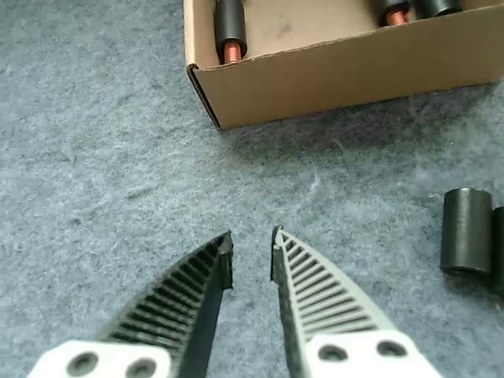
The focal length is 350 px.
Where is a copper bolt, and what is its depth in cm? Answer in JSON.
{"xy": [396, 17], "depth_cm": 19.4}
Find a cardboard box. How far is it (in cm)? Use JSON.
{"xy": [319, 55], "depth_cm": 15.4}
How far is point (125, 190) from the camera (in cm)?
19.8
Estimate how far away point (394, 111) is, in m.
0.18
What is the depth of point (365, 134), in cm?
18.3
